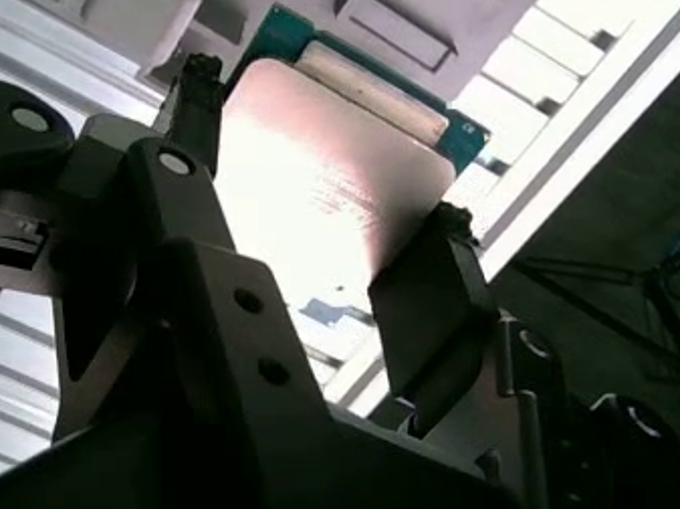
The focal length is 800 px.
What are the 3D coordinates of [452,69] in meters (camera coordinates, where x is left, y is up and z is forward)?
(-0.053, 0.088, 0.387)

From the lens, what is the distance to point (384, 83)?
13.9cm

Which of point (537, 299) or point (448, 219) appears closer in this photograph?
point (448, 219)

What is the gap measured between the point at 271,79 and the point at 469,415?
0.061 meters

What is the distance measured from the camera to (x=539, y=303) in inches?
58.58

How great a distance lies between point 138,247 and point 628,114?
36.4cm

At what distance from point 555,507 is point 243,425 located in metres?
0.035

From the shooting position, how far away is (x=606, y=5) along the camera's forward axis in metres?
0.380

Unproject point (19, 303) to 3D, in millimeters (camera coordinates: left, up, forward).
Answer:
(194, -30, 470)

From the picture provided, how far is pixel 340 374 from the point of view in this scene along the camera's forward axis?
0.506 m

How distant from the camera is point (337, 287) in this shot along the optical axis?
0.157 m

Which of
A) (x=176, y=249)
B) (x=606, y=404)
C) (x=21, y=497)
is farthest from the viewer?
(x=606, y=404)

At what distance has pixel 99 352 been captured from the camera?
9.6cm

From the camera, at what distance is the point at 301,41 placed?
0.135m

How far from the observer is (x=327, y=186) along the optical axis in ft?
0.472

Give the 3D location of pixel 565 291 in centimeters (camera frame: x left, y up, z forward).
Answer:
(-35.8, -5.8, 132.8)

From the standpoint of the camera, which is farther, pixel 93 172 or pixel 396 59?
pixel 396 59

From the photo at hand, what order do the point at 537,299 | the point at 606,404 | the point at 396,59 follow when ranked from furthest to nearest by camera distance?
the point at 537,299 > the point at 396,59 > the point at 606,404

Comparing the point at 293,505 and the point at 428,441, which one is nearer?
the point at 293,505

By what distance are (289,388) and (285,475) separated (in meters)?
0.011

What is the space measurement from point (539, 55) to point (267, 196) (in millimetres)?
285

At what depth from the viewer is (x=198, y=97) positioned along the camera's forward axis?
131 mm
